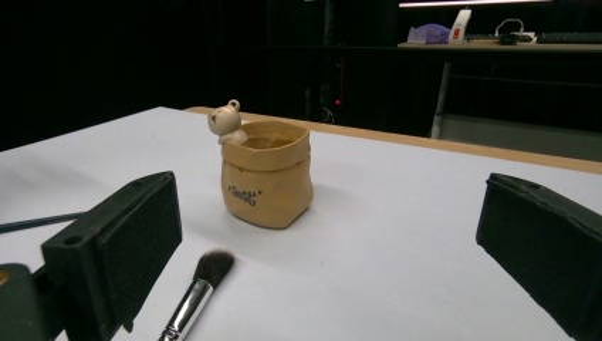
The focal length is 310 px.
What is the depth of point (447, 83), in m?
1.507
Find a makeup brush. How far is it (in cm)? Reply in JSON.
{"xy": [202, 283], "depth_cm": 20.3}
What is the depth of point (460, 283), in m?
0.206
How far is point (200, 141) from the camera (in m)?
0.481
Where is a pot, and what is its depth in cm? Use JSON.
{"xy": [266, 176], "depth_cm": 24.5}
